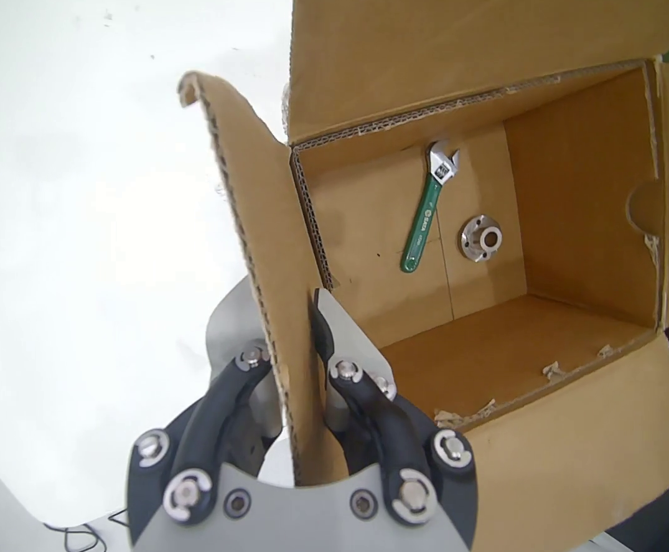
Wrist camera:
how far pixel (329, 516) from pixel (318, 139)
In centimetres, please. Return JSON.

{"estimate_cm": 17.8}

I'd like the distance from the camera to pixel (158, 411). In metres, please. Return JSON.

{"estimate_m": 0.300}

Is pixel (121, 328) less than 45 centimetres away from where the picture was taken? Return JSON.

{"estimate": true}

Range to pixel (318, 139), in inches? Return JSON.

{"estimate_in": 7.0}

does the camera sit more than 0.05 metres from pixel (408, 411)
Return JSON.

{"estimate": true}

